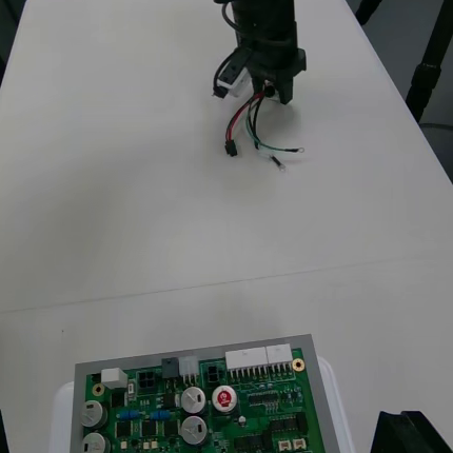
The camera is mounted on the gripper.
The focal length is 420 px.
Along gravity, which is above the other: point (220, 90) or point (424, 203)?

Point (220, 90)

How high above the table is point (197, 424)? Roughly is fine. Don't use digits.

One hundred forty-two millimetres

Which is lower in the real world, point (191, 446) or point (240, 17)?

Point (191, 446)

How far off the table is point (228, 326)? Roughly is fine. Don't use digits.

Zero millimetres

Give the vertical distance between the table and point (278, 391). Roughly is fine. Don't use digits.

One hundred twenty-seven millimetres

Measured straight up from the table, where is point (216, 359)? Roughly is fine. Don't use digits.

One hundred thirty-four millimetres

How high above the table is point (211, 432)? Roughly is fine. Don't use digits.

One hundred twenty-six millimetres

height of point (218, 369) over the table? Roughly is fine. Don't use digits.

One hundred thirty-four millimetres

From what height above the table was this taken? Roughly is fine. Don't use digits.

Four hundred fifty-nine millimetres

